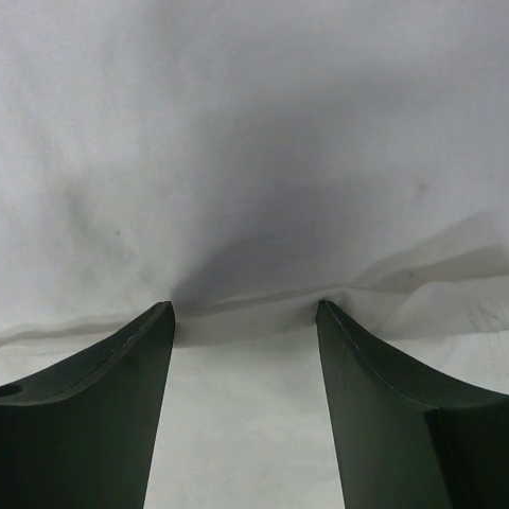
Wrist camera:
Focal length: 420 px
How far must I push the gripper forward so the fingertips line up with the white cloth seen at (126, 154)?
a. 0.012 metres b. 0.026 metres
b
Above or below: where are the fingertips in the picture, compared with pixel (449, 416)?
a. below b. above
b
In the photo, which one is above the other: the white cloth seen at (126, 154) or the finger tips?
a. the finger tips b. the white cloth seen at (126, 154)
b
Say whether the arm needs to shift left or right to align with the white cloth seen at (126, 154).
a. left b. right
a
